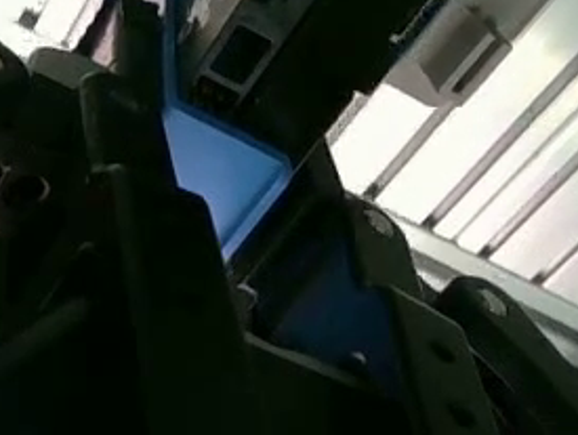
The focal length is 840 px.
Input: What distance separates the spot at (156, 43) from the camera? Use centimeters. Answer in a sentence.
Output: Judging by eye, the spot at (156, 43) is 12.9 centimeters from the camera.
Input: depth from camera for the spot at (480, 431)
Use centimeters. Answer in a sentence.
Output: In camera coordinates, the spot at (480, 431) has a depth of 9.0 centimeters.
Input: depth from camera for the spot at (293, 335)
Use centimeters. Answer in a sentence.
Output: Measured from the camera, the spot at (293, 335) is 12.4 centimeters away.
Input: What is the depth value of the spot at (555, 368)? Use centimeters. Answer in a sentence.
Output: Judging by eye, the spot at (555, 368) is 11.7 centimeters from the camera.
